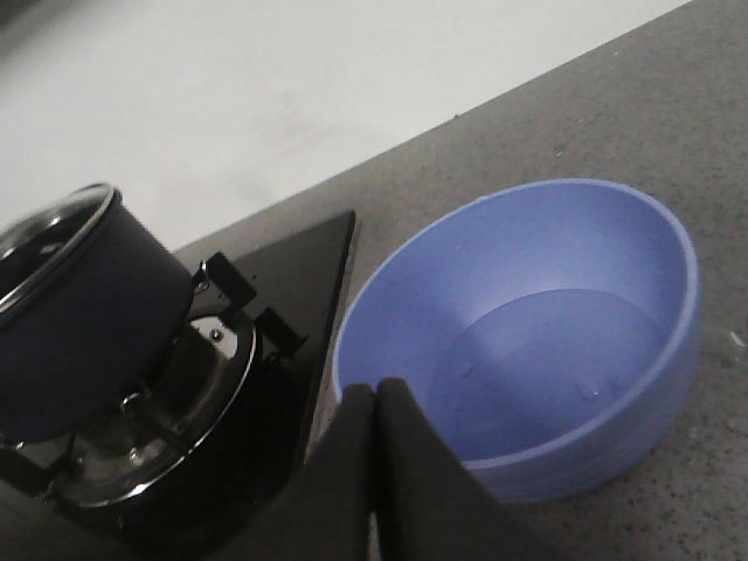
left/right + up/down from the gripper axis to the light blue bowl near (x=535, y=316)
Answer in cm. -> 8.0 cm to the right, 5.1 cm down.
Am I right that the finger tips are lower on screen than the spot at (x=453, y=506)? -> No.
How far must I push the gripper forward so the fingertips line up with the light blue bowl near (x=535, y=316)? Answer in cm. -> 15.8 cm.
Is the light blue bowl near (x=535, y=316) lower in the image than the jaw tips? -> No.
